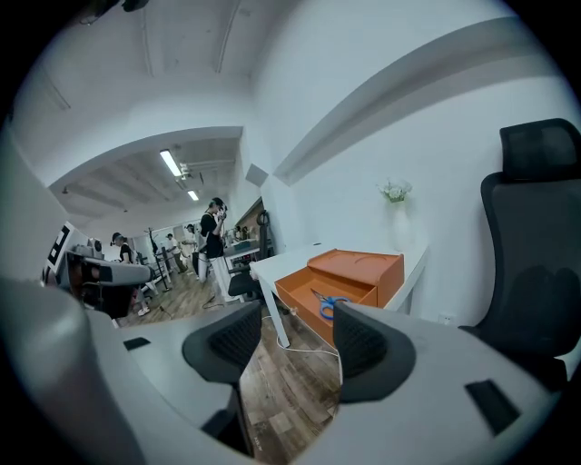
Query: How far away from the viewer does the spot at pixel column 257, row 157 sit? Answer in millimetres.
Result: 1326 mm
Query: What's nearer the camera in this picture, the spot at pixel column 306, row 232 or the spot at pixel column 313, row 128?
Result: the spot at pixel column 313, row 128
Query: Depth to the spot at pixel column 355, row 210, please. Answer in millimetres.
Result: 812 mm
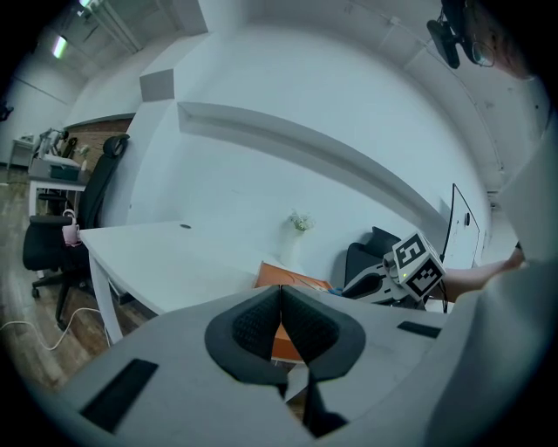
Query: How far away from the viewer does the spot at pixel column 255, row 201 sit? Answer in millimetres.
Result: 797 mm
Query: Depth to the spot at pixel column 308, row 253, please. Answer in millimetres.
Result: 830 mm
